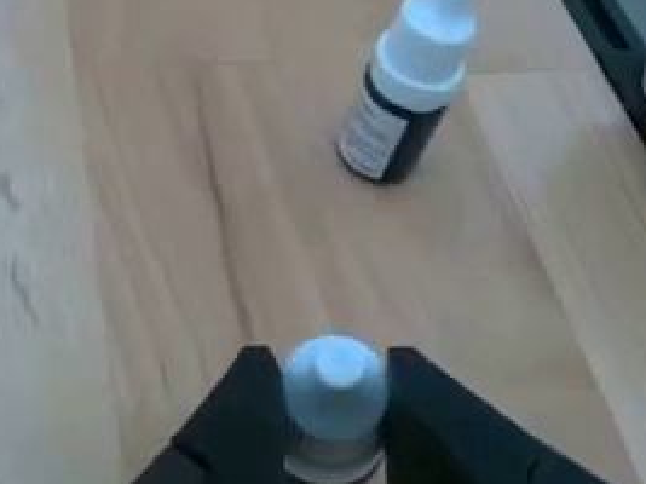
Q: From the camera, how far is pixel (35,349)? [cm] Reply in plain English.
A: From the lens, pixel (35,349) is about 13.6 cm away.
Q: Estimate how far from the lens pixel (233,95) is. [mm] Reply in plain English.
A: The camera sees pixel (233,95) at a depth of 180 mm.
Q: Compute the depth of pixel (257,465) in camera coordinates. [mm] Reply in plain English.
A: The estimated depth of pixel (257,465) from the camera is 71 mm.
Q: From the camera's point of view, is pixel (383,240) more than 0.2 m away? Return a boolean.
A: false
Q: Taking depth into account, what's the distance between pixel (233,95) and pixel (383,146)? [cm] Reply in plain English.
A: The Euclidean distance from pixel (233,95) to pixel (383,146) measures 3.9 cm.
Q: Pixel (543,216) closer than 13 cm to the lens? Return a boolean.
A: false
